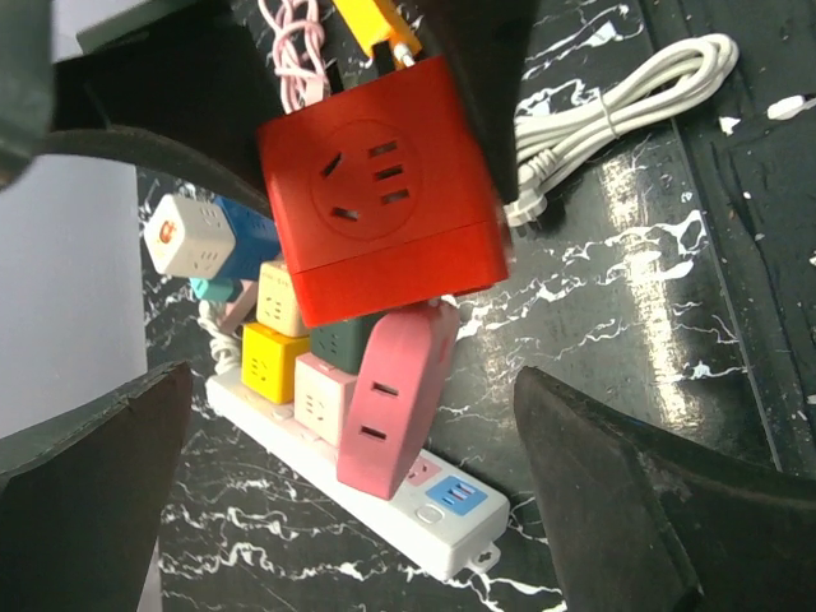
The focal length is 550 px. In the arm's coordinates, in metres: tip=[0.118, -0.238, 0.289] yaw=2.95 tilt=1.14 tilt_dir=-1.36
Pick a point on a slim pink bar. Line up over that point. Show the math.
Slim pink bar: at (411, 341)
Going straight down, the gripper lands at: (352, 376)
Gap right in the image ~ 0.016 m
Gap up in the image ~ 0.009 m
Image right, in the arm's axes = (cos(yaw), sin(yaw)) = (cos(2.95), sin(2.95)) = (-0.982, 0.190)
Image up, in the arm's axes = (-sin(yaw), cos(yaw)) = (-0.190, -0.982)
Move = gap right * image right + gap up * image up = 0.016 * (-0.982, 0.190) + 0.009 * (-0.190, -0.982) = (-0.017, -0.006) m
New position = tip + move = (0.118, -0.238) + (-0.017, -0.006) = (0.101, -0.244) m
Length of the move = sqrt((-0.017)**2 + (-0.006)**2) = 0.018 m
Lined up before moving (within 0.02 m)? 0.018 < 0.02, so yes
